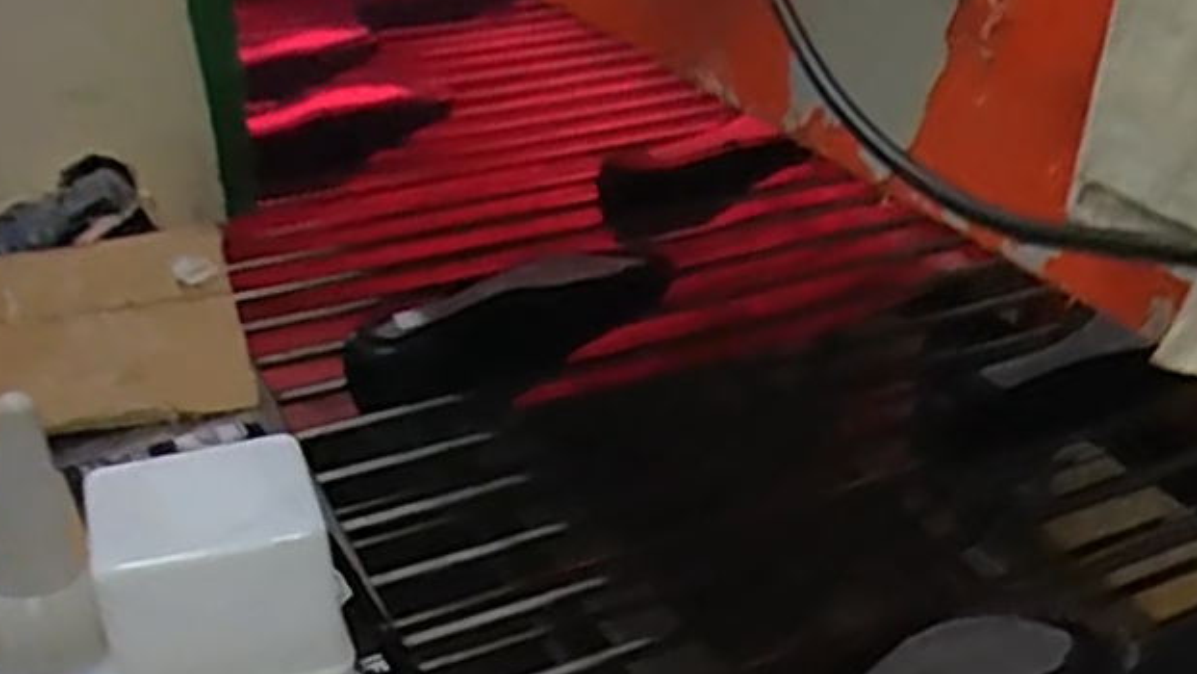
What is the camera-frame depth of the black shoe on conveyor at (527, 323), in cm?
103.3
